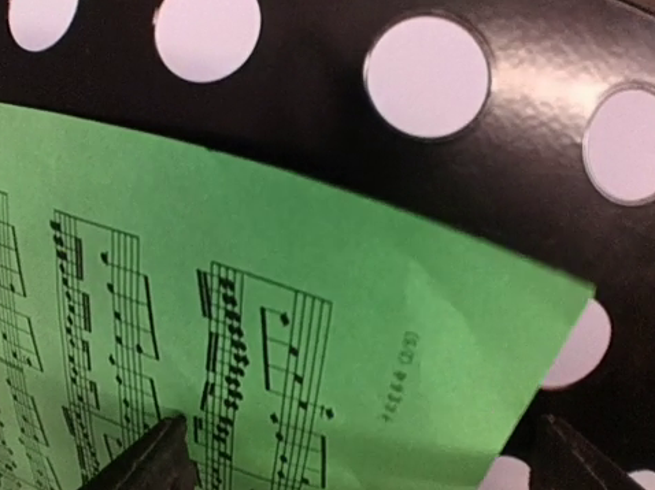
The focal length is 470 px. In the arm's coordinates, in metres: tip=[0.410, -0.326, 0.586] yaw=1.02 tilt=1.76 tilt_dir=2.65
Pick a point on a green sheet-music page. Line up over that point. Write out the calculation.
Green sheet-music page: pixel (352, 352)
Spot straight below the gripper: (360, 446)
Offset right in the picture ≈ -0.010 m
Offset up in the picture ≈ -0.001 m
Picture right, in the arm's axes = (cos(yaw), sin(yaw)) = (cos(1.02), sin(1.02)) = (0.523, 0.852)
Picture up, in the arm's axes = (-sin(yaw), cos(yaw)) = (-0.852, 0.523)
Move = offset right × picture right + offset up × picture up = -0.010 × (0.523, 0.852) + (-0.001) × (-0.852, 0.523) = (-0.004, -0.009) m
Target = tip + move = (0.410, -0.326) + (-0.004, -0.009) = (0.406, -0.335) m
Distance to move = √((-0.004)² + (-0.009)²) = 0.010 m
Lined up already (within 0.02 m)? 0.010 < 0.02, so yes
